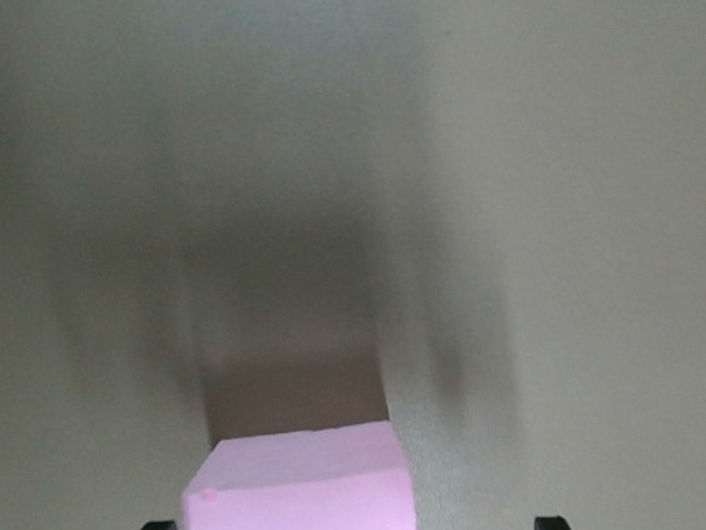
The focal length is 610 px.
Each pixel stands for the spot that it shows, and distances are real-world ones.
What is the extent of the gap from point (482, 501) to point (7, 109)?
0.728ft

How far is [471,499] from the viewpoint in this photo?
0.220m

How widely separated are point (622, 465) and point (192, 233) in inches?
7.27

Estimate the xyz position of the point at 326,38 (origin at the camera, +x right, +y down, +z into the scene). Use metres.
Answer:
(-0.009, -0.082, 0.227)

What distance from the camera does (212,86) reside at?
0.225m

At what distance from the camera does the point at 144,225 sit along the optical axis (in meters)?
0.222

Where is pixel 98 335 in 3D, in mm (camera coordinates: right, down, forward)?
(-90, 26, 220)

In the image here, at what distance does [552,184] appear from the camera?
22.6 cm

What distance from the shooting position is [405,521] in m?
0.162

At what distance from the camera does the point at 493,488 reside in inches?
8.67

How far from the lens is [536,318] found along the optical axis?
224 mm

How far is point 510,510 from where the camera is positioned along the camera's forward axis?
22.0 cm

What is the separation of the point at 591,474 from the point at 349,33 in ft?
0.622

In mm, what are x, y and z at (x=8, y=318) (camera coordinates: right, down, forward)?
(-121, 19, 220)

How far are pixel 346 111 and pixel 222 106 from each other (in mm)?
45

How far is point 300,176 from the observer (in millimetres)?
224

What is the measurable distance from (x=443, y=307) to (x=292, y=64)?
104mm
